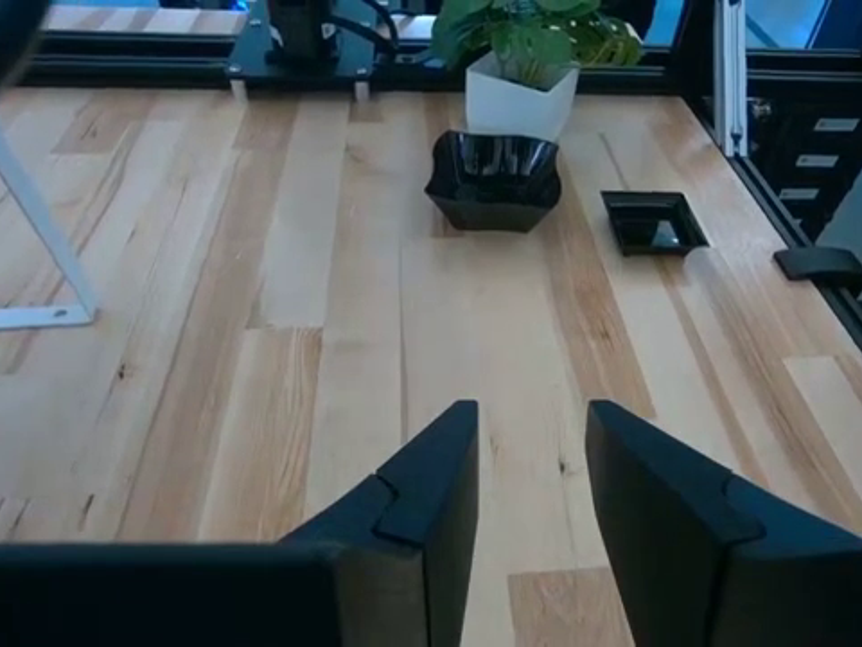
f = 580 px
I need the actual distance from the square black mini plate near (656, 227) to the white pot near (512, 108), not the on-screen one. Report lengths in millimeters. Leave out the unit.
137

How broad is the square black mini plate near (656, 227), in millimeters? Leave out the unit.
59

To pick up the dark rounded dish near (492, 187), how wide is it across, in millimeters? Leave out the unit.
89

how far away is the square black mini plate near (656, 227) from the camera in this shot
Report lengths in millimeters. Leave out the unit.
410

